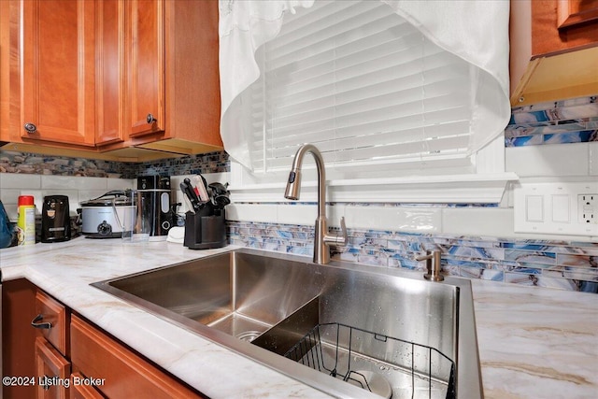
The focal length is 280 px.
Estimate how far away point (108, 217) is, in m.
1.47
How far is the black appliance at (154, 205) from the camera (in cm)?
139.8
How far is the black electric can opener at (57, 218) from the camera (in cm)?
142.3
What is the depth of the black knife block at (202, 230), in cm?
118.1
